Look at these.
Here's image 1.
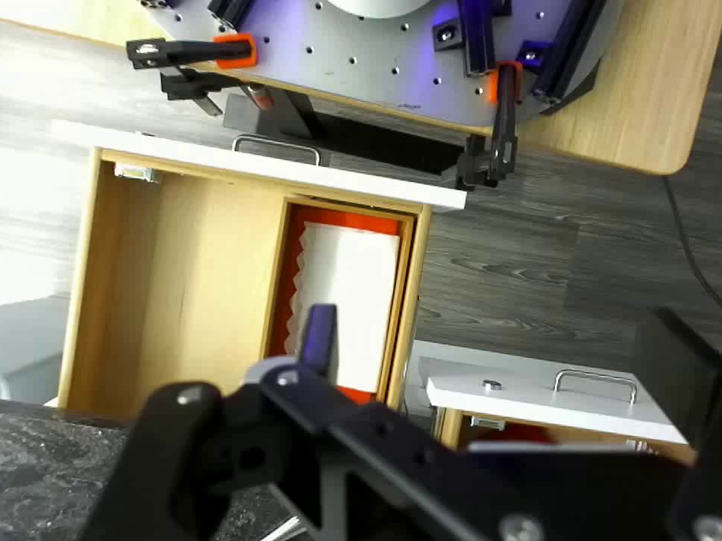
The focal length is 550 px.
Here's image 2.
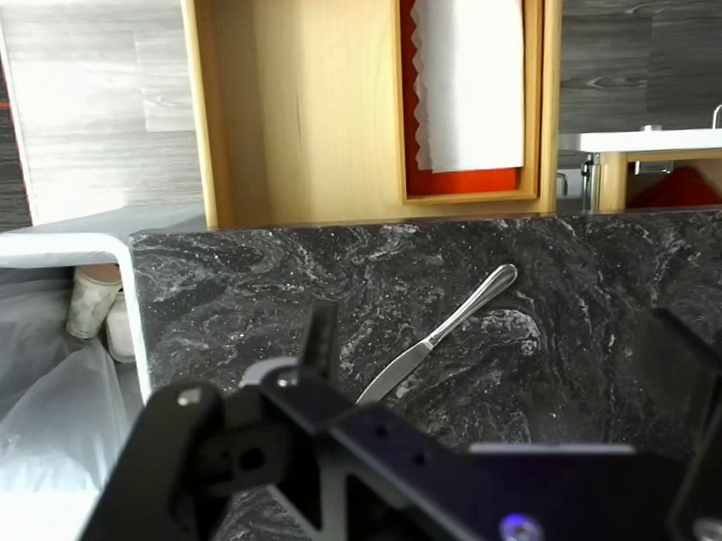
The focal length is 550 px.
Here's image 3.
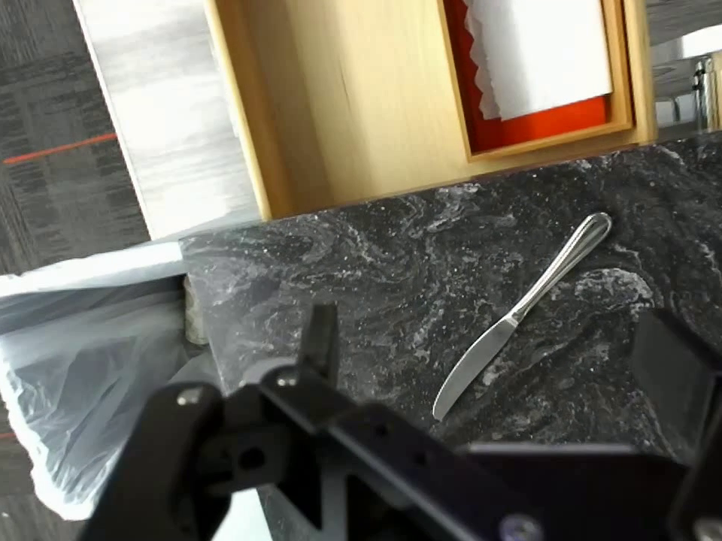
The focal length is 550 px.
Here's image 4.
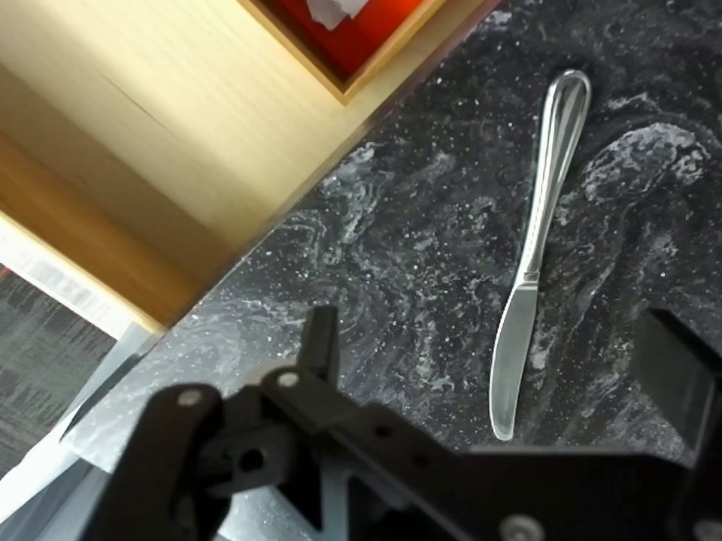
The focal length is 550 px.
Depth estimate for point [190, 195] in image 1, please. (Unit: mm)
Along the camera's viewing axis, point [190, 195] in image 1 is 695 millimeters out.
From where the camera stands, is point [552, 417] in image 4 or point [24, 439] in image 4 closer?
Of point [552, 417] in image 4 and point [24, 439] in image 4, the one in front from the camera's view is point [552, 417] in image 4.
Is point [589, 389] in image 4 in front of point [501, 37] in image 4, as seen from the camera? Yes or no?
No.
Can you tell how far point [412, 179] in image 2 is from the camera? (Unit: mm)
The distance from the camera to point [412, 179] in image 2 is 654 millimeters.
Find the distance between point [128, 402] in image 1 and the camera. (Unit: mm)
Point [128, 402] in image 1 lies at roughly 717 millimeters from the camera.
